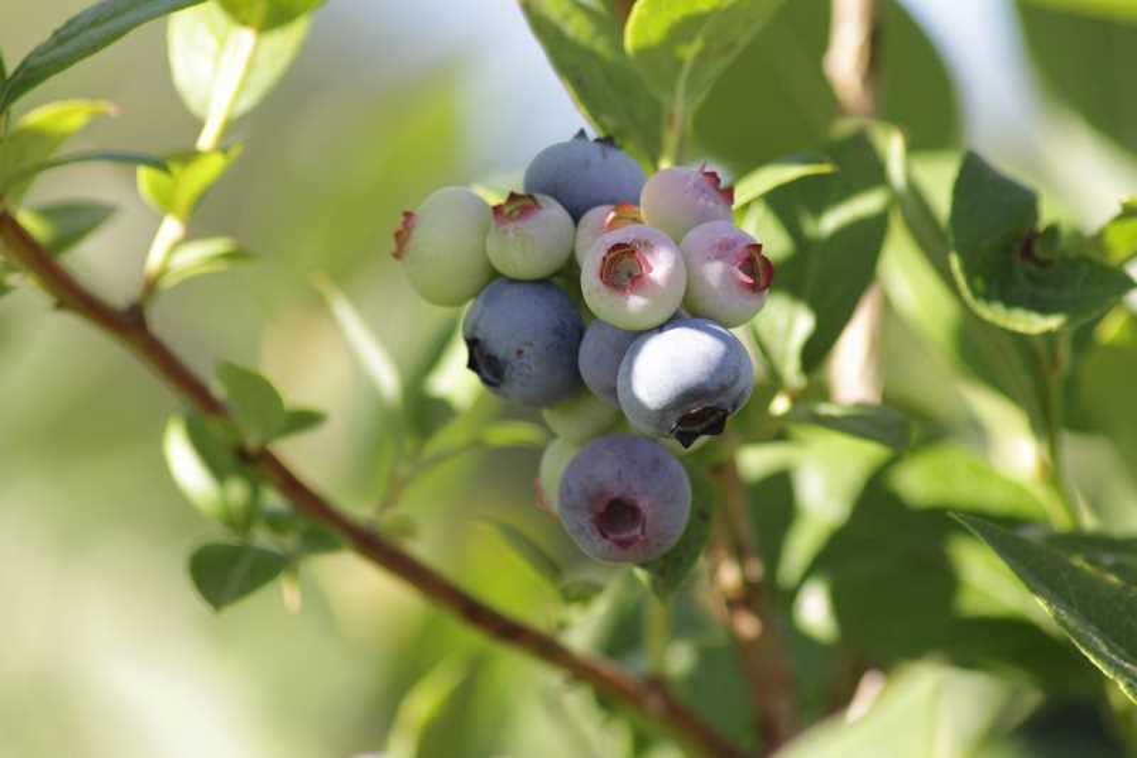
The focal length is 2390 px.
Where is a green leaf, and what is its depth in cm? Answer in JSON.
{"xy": [817, 256], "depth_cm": 31.7}
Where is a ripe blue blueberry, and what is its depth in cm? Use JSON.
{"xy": [624, 499], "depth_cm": 25.6}
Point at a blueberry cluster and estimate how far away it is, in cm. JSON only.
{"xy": [628, 332], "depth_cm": 25.7}
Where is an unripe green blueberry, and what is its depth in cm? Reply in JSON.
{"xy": [445, 246], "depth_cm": 26.9}
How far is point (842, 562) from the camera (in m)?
0.363
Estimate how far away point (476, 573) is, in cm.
43.7
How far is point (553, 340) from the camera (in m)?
0.262
